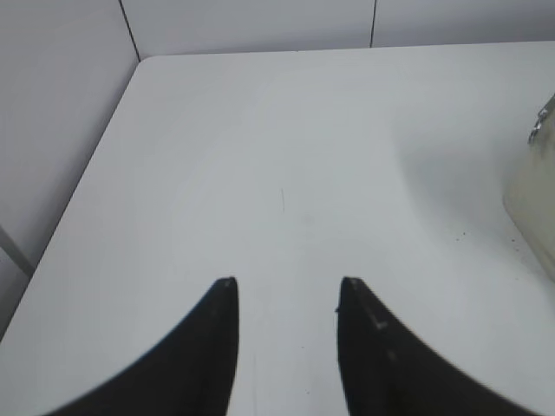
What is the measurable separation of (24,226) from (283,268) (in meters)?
0.263

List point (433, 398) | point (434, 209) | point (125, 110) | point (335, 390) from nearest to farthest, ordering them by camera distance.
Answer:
1. point (433, 398)
2. point (335, 390)
3. point (434, 209)
4. point (125, 110)

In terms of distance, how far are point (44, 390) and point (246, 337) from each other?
16.1 centimetres

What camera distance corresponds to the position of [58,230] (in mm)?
445

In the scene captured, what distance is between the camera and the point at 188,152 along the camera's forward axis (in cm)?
51.3

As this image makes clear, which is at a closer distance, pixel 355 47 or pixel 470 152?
pixel 470 152

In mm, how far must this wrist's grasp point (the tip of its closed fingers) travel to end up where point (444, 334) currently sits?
276

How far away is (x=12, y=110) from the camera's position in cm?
41.4

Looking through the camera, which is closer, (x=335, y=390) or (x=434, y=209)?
(x=335, y=390)

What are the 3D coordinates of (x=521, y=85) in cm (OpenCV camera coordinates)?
(31.8, -14.2, 56.2)

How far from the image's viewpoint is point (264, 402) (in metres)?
0.320

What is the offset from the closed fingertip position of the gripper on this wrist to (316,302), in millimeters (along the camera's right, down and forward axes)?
(32, 59, 252)

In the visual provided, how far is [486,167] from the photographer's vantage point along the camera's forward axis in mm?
469

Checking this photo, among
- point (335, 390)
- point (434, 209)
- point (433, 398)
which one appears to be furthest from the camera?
point (434, 209)

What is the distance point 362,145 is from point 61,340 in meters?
0.363

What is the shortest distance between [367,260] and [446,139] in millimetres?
198

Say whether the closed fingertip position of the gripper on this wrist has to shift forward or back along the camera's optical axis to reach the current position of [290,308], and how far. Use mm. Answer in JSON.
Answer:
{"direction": "forward", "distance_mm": 249}

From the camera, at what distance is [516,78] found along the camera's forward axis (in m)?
0.572

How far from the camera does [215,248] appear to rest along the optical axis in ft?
1.367

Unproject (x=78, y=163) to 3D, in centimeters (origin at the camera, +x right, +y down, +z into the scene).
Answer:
(-24.1, -3.7, 52.1)

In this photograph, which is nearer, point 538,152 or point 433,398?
point 433,398

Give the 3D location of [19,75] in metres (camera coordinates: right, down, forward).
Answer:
(-0.253, -0.116, 0.423)

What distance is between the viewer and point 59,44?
48.3 cm

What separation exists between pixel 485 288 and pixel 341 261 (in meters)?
0.125

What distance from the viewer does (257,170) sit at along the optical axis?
19.13 inches

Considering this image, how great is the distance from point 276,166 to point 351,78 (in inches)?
7.82

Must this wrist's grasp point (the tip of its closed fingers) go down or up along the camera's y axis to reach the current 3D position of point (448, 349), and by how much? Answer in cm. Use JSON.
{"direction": "down", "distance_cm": 8.8}
